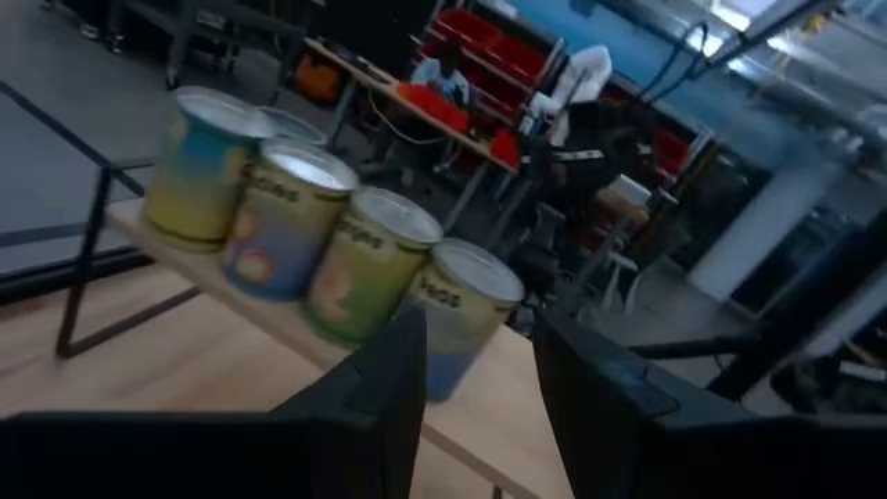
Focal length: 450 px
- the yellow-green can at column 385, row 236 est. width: 60 millimetres.
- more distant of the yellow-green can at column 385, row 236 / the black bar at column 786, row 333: The black bar.
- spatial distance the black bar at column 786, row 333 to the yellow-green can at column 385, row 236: 674 millimetres.
